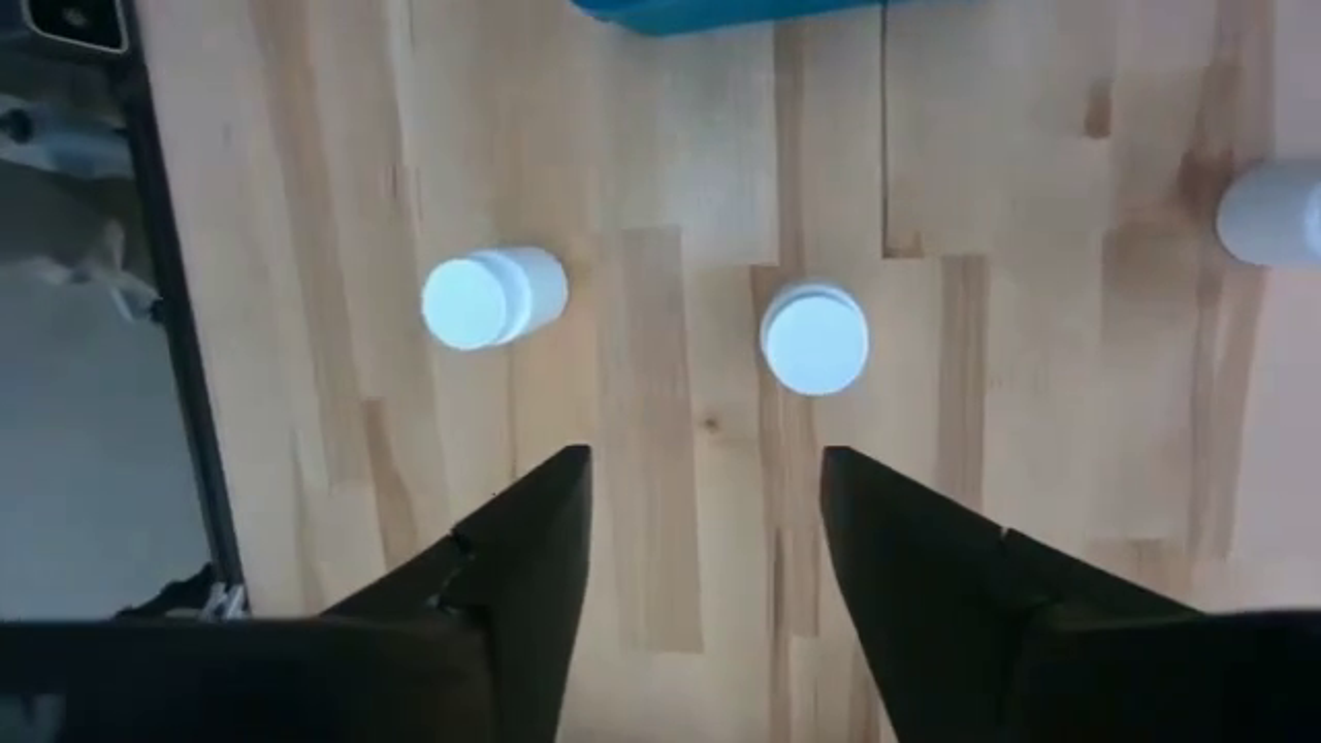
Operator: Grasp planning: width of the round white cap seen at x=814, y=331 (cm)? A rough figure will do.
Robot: Looks like 4 cm.
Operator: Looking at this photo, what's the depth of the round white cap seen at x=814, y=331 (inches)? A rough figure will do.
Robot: Roughly 9 in from the viewpoint.
